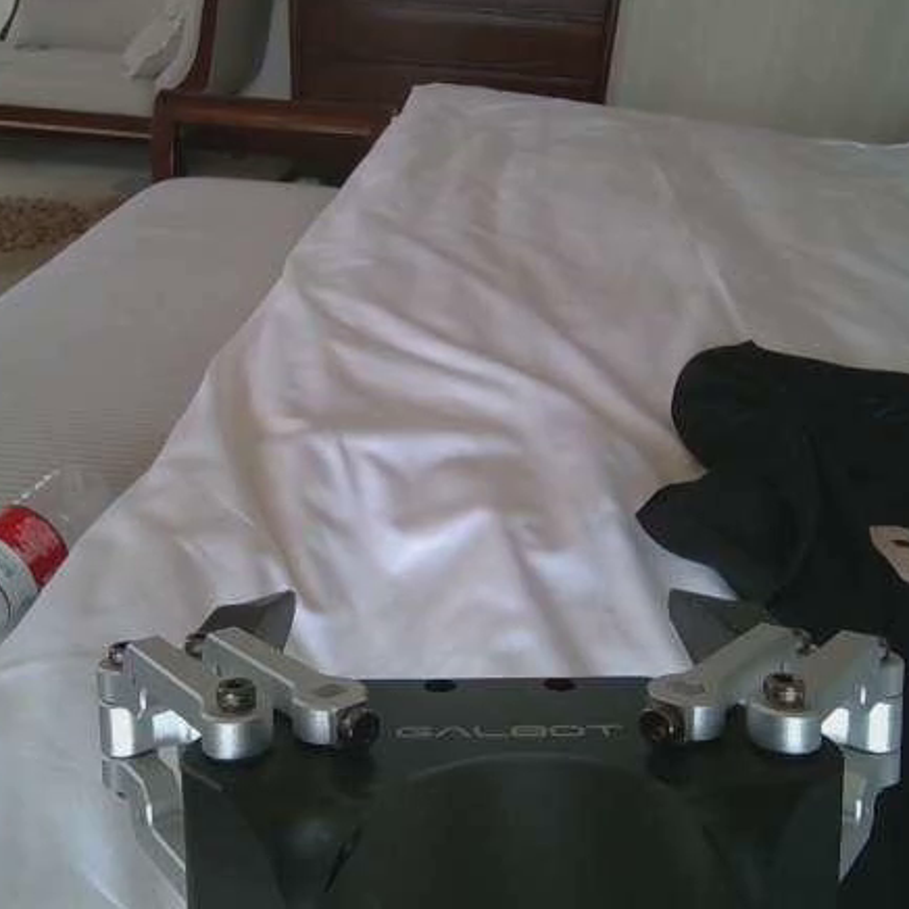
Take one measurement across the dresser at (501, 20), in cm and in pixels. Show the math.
Physical size ≈ 113.6 cm
Endpoints: (292, 12), (616, 25)
Apparent size = √((616 - 292)² + (25 - 12)²) = 324 px
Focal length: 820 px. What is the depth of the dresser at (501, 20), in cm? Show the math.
Distance from the camera = focal length × physical size / apparent size = 820 × 113.6 / 324 = 287.5 cm
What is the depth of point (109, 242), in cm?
127.1
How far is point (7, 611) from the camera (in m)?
0.548
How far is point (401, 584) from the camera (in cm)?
42.2
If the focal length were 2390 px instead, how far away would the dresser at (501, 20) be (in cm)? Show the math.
Distance from the camera = focal length × physical size / apparent size = 2390 × 113.6 / 324 = 838.0 cm
